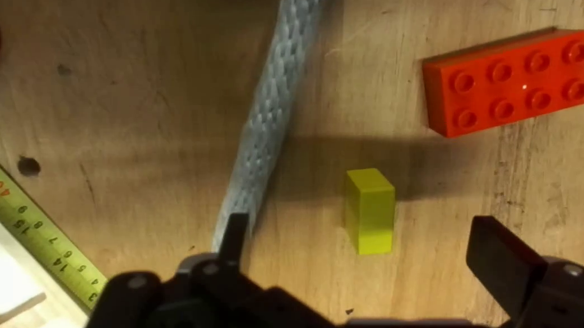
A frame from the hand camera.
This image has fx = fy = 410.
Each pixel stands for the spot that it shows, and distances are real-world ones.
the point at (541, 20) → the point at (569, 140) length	63 mm.
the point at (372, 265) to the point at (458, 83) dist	104 mm.
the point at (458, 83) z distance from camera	174 mm.
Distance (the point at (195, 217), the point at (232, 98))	62 mm.
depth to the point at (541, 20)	189 mm.
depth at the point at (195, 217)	202 mm.
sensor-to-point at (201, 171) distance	195 mm.
